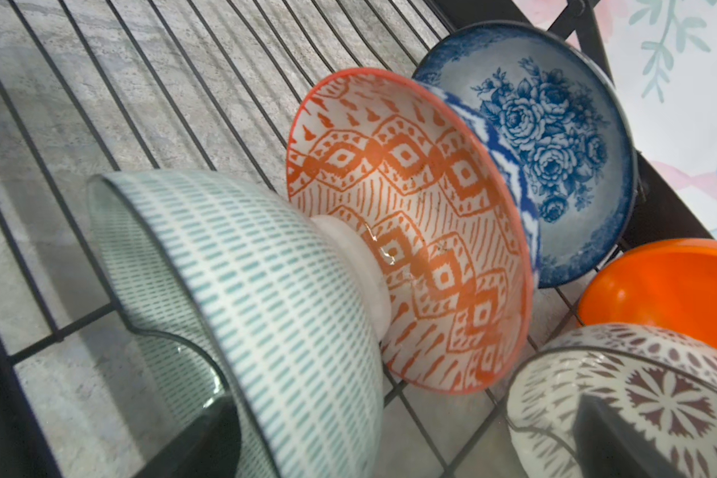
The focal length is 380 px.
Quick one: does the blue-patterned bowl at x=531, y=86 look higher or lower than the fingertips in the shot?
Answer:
In the shot, the blue-patterned bowl at x=531, y=86 appears higher than the fingertips.
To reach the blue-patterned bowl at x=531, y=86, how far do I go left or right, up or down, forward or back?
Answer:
Expressed in the hand's own frame, the displacement to the blue-patterned bowl at x=531, y=86 is 6.5cm right, 4.8cm up and 13.7cm forward.
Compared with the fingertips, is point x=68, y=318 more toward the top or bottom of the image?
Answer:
Point x=68, y=318 is nearer the top of the image than the fingertips.
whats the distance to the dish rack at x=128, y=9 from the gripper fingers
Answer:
The dish rack at x=128, y=9 sits 25.1cm from the gripper's fingertips.
